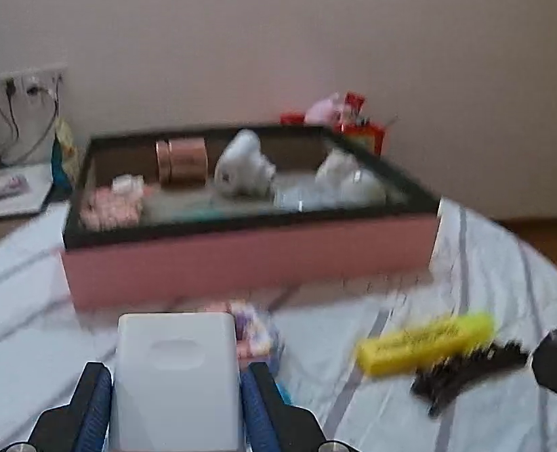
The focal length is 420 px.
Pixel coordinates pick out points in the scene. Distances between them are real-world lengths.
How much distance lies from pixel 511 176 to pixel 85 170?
87.48 inches

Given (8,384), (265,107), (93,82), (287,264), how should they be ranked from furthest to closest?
(265,107) > (93,82) > (287,264) > (8,384)

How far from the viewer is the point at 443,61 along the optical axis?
160.8 cm

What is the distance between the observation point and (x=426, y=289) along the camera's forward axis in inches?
11.92

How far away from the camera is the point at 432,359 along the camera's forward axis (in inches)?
9.15

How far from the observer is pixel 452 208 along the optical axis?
0.444 metres

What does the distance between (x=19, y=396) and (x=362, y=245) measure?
0.802 ft

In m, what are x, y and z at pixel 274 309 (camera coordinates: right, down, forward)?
(-0.002, 0.054, 0.272)

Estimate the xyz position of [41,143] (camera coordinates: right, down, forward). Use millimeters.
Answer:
(-793, -303, 1253)

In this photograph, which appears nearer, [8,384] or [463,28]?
[8,384]

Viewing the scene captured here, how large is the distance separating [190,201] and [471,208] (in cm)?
193.7

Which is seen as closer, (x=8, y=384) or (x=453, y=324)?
(x=8, y=384)

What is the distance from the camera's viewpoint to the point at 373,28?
145.9cm

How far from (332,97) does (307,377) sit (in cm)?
129.8

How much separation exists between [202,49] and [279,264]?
1.224 meters

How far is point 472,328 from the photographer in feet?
0.802

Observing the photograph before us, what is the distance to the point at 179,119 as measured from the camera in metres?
1.393

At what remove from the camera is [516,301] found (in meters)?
0.295

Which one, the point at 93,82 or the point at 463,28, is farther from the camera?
the point at 463,28

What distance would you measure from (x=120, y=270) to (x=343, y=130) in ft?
4.070

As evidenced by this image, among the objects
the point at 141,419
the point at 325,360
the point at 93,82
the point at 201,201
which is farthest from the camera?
the point at 93,82

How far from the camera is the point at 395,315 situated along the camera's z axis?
27.4 cm

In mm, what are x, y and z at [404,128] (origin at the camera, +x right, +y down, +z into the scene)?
(544, -408, 1687)
